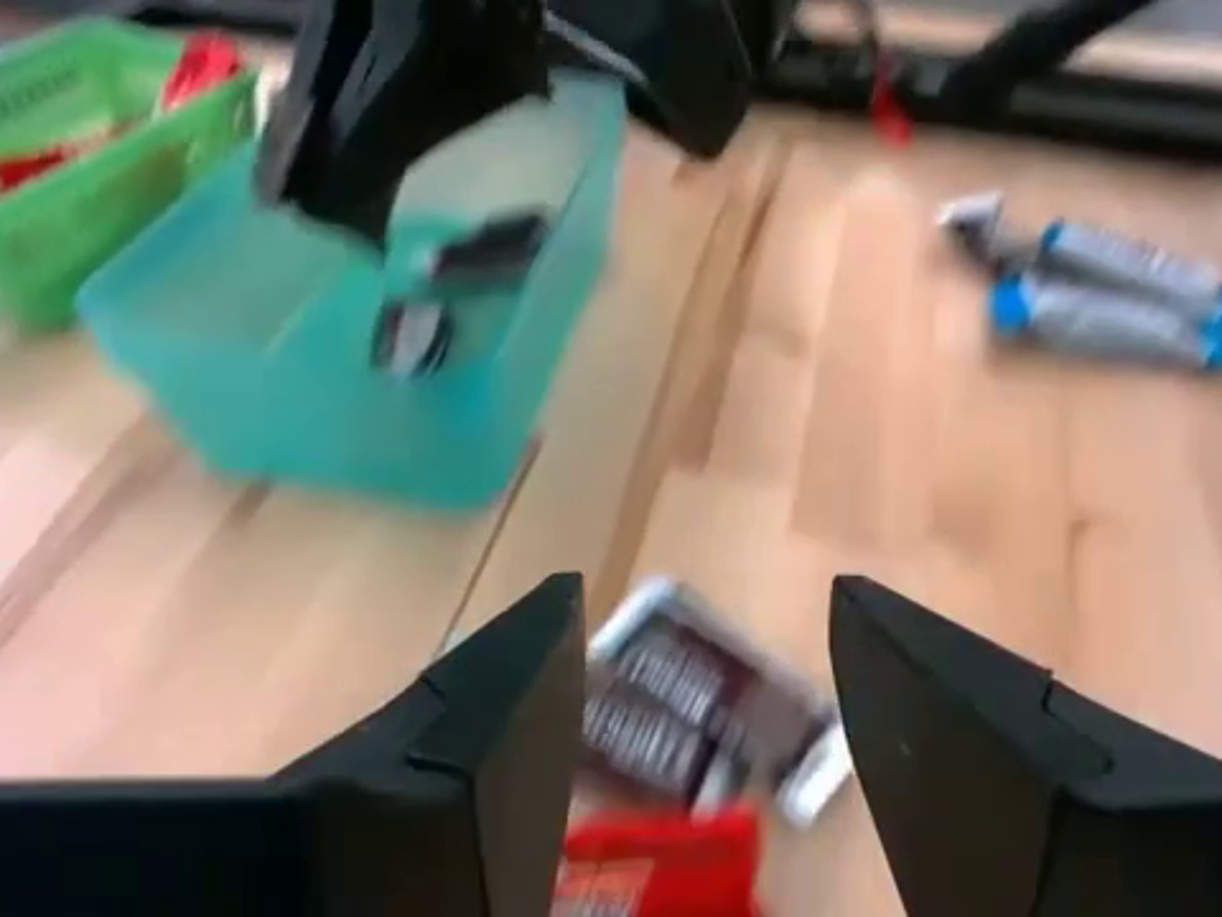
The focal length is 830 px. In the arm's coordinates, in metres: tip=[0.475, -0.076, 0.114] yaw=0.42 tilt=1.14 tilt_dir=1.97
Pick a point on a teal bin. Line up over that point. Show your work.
Teal bin: at (230, 309)
Spot straight below the gripper: (661, 862)
Error right in the picture: about -0.153 m
Error up in the picture: about 0.183 m
Picture right, in the arm's axes = (cos(yaw), sin(yaw)) = (cos(0.42), sin(0.42)) = (0.913, 0.408)
Picture up, in the arm's axes = (-sin(yaw), cos(yaw)) = (-0.408, 0.913)
Move = error right * picture right + error up * picture up = -0.153 * (0.913, 0.408) + 0.183 * (-0.408, 0.913) = (-0.214, 0.105) m
New position = tip + move = (0.475, -0.076) + (-0.214, 0.105) = (0.261, 0.029) m
Distance to move = sqrt((-0.214)^2 + 0.105^2) = 0.238 m
Lined up already (within 0.02 m)? 0.238 >= 0.02, so no
